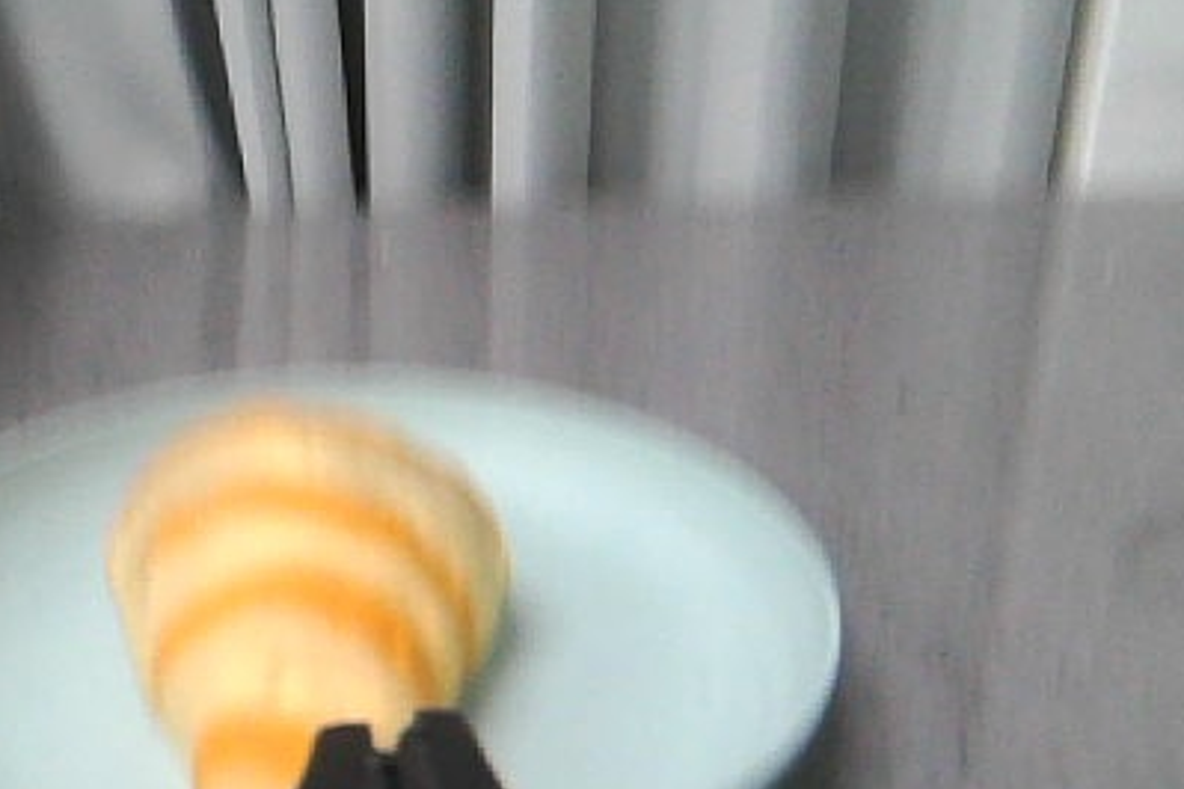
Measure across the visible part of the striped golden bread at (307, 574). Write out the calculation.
True size ~ 7.8 cm
Edge pixels: (152, 701), (447, 461)
Size in pixels = sqrt((447 - 152)**2 + (701 - 461)**2) = 380 px
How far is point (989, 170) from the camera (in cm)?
67.9
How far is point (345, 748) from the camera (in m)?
0.10
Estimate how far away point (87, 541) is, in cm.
35.1
